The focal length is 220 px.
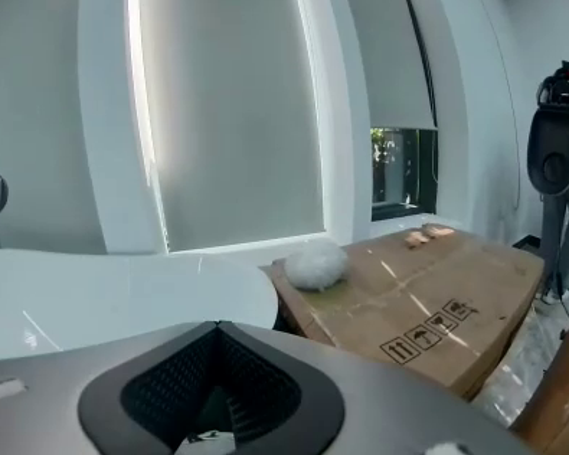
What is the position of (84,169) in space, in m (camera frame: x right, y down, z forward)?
(-0.802, -0.245, 0.614)

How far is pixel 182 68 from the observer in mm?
677

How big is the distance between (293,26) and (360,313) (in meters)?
1.096

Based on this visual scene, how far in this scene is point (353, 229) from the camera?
2.961 feet

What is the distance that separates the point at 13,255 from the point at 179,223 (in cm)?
74.2

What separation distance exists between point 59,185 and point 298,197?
1089mm

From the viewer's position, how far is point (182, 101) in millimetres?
718

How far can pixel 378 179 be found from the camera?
131.9 cm

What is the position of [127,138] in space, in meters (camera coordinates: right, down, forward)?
(-0.513, -0.309, 0.563)

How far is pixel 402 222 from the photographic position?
1.244 meters

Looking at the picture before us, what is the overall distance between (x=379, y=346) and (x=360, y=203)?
2.056 ft

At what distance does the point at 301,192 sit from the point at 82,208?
989mm

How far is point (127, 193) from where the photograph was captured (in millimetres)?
611

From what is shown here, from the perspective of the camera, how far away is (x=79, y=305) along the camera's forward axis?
0.498 meters

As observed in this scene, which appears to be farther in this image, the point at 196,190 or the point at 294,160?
the point at 294,160

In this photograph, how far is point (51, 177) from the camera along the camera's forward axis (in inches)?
21.94

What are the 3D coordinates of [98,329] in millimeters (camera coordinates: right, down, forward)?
(-578, 355, 497)

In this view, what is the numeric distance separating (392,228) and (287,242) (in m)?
0.583

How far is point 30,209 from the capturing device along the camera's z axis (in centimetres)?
54.3

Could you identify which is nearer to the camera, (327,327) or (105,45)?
(327,327)

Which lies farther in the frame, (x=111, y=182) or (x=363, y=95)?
(x=363, y=95)
